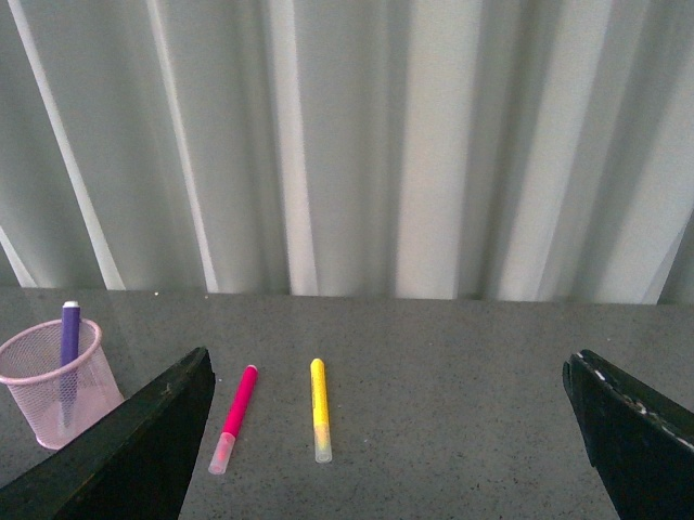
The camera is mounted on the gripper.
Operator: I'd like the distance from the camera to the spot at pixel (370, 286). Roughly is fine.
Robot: Somewhere near 70 centimetres.
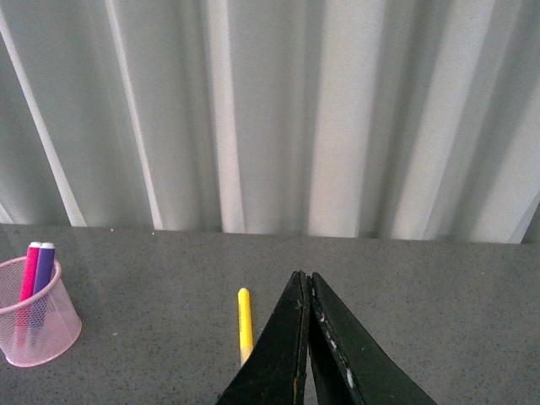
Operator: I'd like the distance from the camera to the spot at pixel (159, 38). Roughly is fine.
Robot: Somewhere near 48 centimetres.
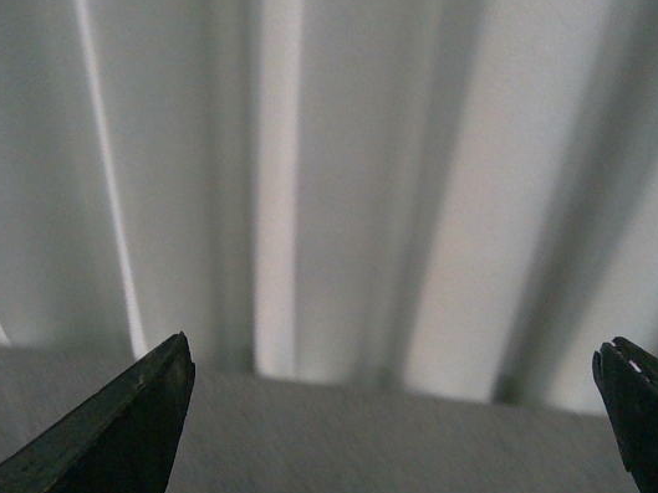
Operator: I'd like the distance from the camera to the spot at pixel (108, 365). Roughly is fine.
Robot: Somewhere near 53 centimetres.
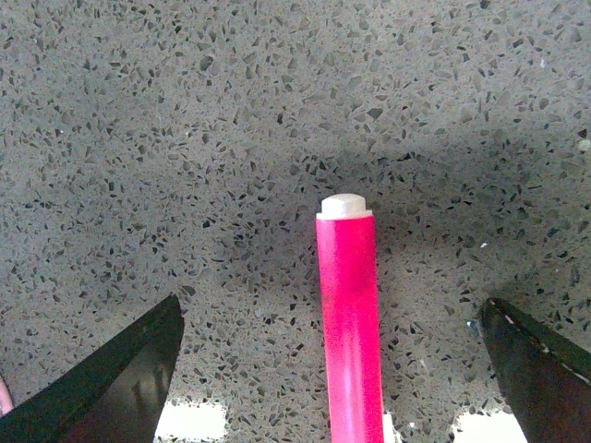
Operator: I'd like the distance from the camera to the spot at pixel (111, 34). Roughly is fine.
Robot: Somewhere near 11 centimetres.
